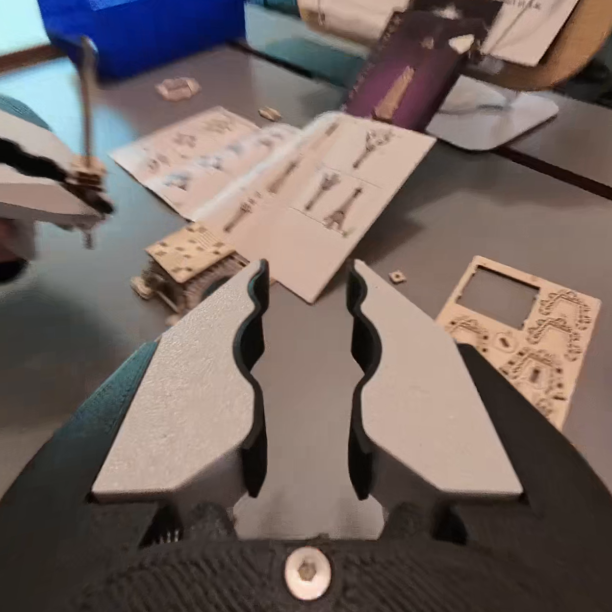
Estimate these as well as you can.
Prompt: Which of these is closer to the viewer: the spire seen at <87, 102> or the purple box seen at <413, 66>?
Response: The spire

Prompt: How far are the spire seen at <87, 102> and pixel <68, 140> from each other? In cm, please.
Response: 40.2cm

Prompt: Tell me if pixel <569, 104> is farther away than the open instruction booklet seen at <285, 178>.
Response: Yes

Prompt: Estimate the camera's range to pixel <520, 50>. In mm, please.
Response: 305mm

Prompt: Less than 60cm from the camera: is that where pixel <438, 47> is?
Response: Yes

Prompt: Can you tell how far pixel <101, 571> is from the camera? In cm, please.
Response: 5.1cm

